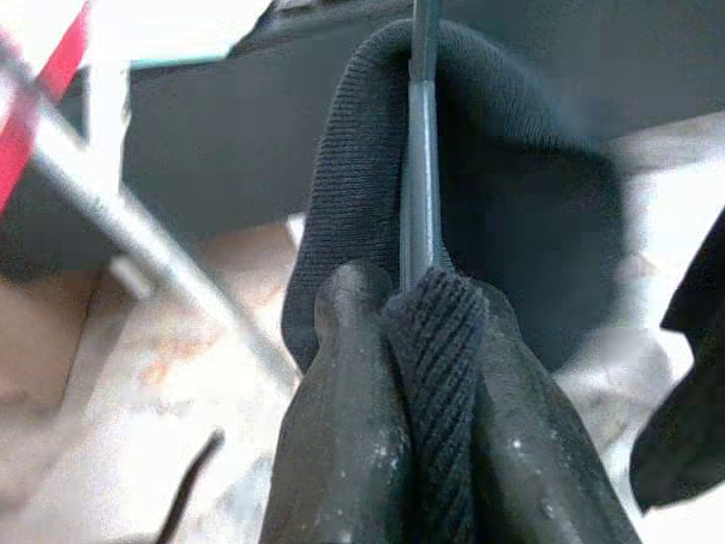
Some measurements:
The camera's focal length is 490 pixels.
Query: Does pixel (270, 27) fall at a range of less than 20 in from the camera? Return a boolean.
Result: False
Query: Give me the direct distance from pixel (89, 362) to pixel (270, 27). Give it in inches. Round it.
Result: 31 in.
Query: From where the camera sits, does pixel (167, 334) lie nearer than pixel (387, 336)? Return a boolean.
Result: False
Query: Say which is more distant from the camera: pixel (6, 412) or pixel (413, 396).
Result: Pixel (6, 412).
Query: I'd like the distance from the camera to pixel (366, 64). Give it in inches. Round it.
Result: 4 in.
